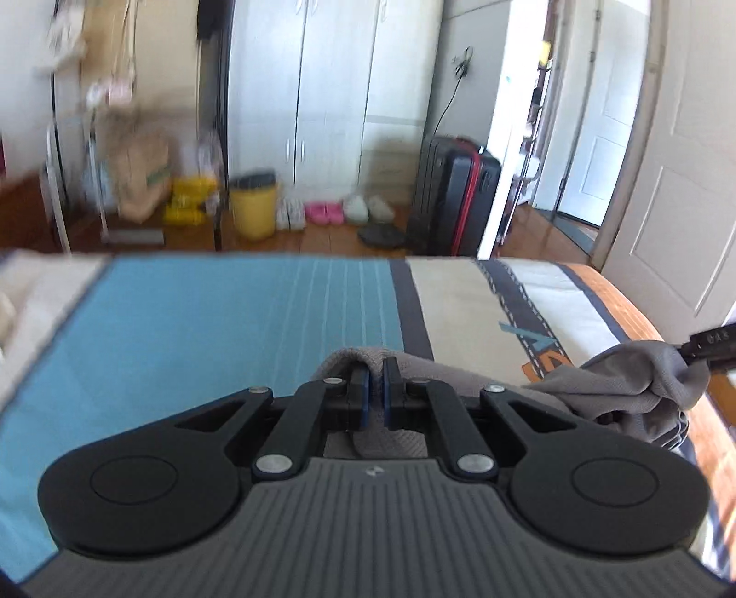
What depth would a depth sensor at the camera report for the yellow bin at (253, 209)? Roughly is fine. Spell it out.
one hundred thirty-one centimetres

Can you measure the black suitcase at (453, 193) to the yellow bin at (253, 209)? Roughly is fine. Spell it out.
eighty centimetres

How do the bed at (184, 322) and pixel (461, 202) compare, which is closer to the camera?
the bed at (184, 322)

Please determine whether the black suitcase at (453, 193) is closer to the camera than pixel (169, 515).
nope

What distance separates pixel (202, 116) from the camera? Roughly is fine. Spell it out.
one hundred thirty-one centimetres

